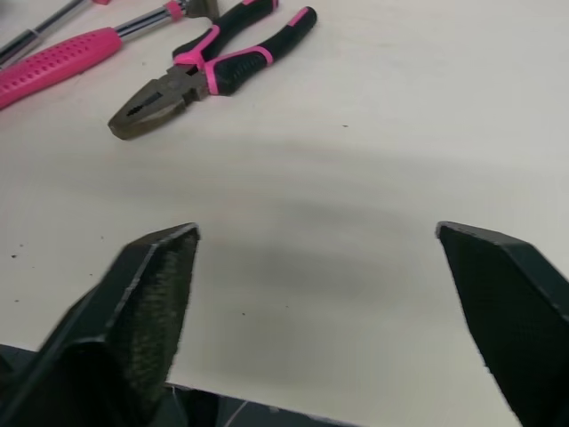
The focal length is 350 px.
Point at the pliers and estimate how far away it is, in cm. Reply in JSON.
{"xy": [200, 75], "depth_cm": 19.9}
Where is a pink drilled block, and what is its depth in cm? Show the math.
Location: (72, 57)
Opposite edges: (48, 48), (62, 79)
Size in the image = sqrt((62 - 48)^2 + (79 - 48)^2) = 34 px
Actual size ≈ 2.1 cm
Depth = focal length * actual size / size in the image = 350 * 2.1 / 34 = 21.6 cm
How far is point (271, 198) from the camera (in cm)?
16.4
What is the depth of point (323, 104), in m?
0.194
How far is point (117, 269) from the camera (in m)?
0.065
